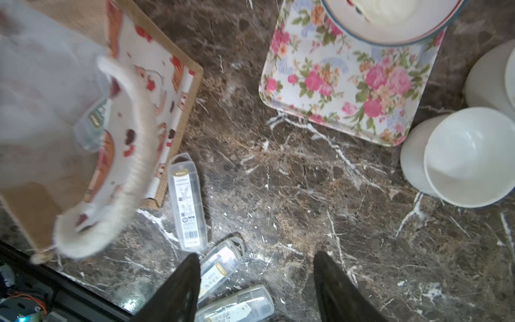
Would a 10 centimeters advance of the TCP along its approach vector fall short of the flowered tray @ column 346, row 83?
yes
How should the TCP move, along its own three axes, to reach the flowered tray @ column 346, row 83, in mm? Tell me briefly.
Shift 127 millimeters right, 64 millimeters up and 217 millimeters forward.
